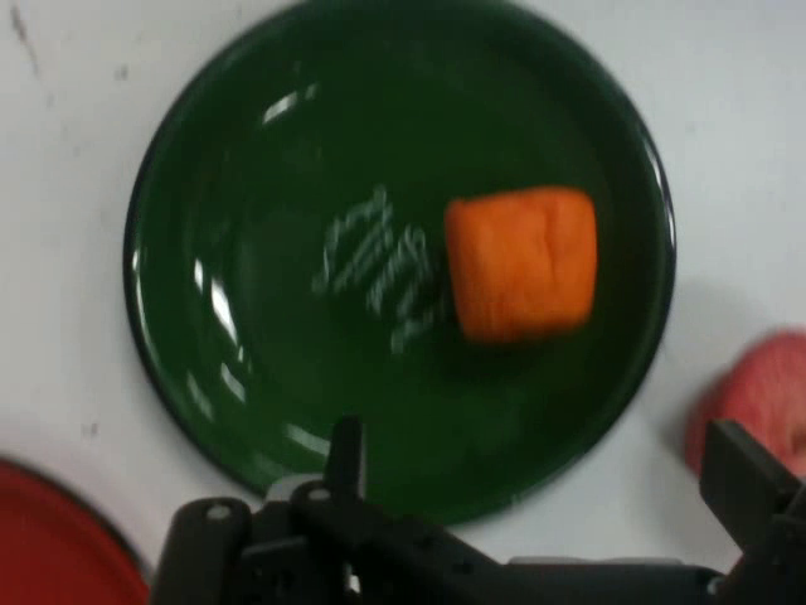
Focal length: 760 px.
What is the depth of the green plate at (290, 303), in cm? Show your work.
Actual size ≈ 22.6 cm
Edges: (131, 206), (670, 294)
Apparent size = √((670 − 131)² + (294 − 206)²) = 546 px
Distance from the camera = focal length × actual size ÷ apparent size = 760 × 22.6 ÷ 546 = 31.5 cm
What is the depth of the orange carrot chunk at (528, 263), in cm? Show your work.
Actual size ≈ 5.5 cm
Edges: (450, 276), (596, 253)
Apparent size = √((596 − 450)² + (276 − 253)²) = 148 px
Distance from the camera = focal length × actual size ÷ apparent size = 760 × 5.5 ÷ 148 = 28.2 cm
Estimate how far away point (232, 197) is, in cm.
34.5
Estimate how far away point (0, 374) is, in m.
0.348
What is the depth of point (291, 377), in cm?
33.4
